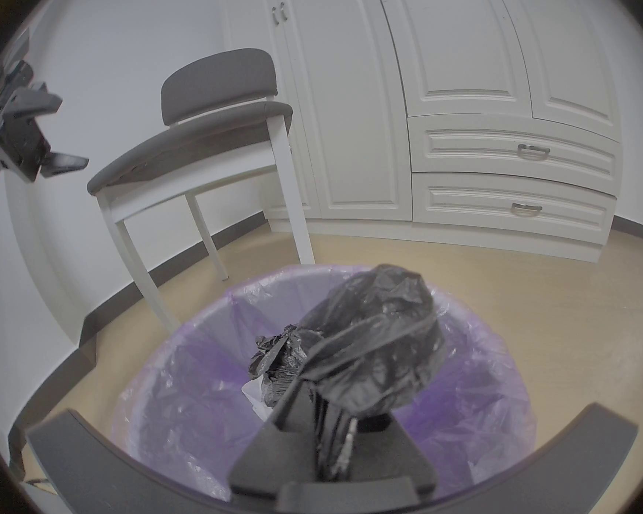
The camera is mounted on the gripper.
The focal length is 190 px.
[INFO] estimated depth of the surface at [418, 149]: 52.6 cm
[INFO] camera-to-surface at [253, 216] distance: 124.9 cm
[INFO] the surface at [377, 165] camera range: 63.0 cm
[INFO] sensor-to-surface at [264, 251] distance: 89.6 cm
[INFO] the surface at [469, 267] vs the surface at [290, 196] farther: the surface at [469, 267]
[INFO] the surface at [220, 369] camera depth: 14.6 cm
